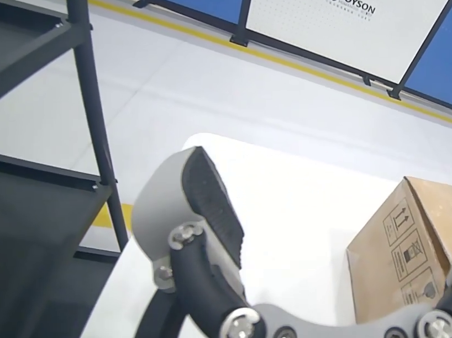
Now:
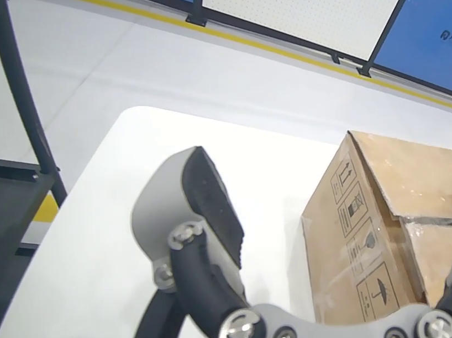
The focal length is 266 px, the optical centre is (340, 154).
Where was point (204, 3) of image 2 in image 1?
[247, 25]
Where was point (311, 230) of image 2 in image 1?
[358, 265]
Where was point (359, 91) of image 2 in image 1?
[390, 114]
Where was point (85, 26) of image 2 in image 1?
[139, 43]
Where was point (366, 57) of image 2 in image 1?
[397, 80]
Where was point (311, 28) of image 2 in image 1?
[345, 50]
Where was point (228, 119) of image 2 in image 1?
[262, 136]
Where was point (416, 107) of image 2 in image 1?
[445, 131]
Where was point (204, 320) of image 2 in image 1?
on the gripper
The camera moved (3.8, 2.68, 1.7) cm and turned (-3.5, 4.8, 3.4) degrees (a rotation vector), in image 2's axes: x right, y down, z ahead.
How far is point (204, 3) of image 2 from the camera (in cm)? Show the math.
Match in image 1: (247, 25)
Lens distortion: too large to triangulate
Estimated depth ≈ 190.0 cm
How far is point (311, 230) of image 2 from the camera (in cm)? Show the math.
Match in image 1: (358, 265)
Lens distortion: small
With the camera's turn undone = (358, 265) rotated by (3.5, -4.8, -3.4) degrees = (341, 245)
Disparity in x = 341 − 311 = 30 px
Pixels from centre = 341 − 340 = 1 px
Depth = (focal length × move right − pixels from centre × move ahead) ÷ disparity = (266 × 3.8 − 1 × 1.7) ÷ 30 = (1010.8 − 1.7) ÷ 30 = 1009.1 ÷ 30 = 33.6 cm
